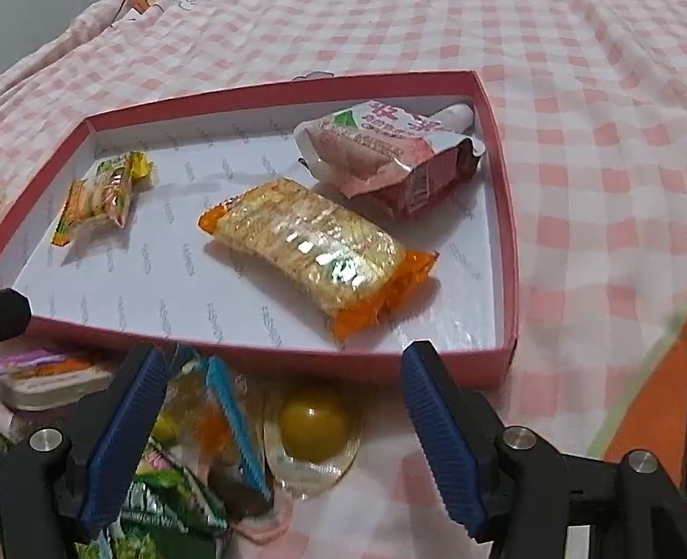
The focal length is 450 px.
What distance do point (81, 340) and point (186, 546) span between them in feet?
0.346

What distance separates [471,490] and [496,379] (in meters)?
0.077

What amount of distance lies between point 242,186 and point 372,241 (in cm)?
10.4

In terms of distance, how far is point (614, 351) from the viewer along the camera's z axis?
150mm

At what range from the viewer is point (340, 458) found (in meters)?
0.154

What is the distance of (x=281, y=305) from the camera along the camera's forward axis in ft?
0.636

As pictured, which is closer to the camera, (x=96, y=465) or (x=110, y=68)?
(x=96, y=465)

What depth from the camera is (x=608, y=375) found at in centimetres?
14.5

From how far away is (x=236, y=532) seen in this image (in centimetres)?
14.4

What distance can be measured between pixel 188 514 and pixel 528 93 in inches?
11.42

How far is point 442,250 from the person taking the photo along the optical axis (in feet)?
0.647

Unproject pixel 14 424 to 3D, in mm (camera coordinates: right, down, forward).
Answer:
(-158, 77, 172)

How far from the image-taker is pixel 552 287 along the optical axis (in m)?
0.174

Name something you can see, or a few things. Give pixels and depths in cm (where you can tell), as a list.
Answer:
- yellow candy packet [101,200]: 23.1 cm
- clear jelly cup [315,418]
- green packet [159,540]: 12.2 cm
- shallow red-rimmed tray [506,245]: 16.4 cm
- orange cracker pack [315,245]: 18.3 cm
- pink pouch [388,153]: 18.3 cm

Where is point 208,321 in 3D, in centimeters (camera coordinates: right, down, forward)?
(-5.9, 1.9, 19.5)

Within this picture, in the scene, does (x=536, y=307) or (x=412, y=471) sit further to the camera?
(x=536, y=307)

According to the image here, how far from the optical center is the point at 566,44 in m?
0.302

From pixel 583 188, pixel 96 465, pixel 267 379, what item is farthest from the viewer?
pixel 583 188
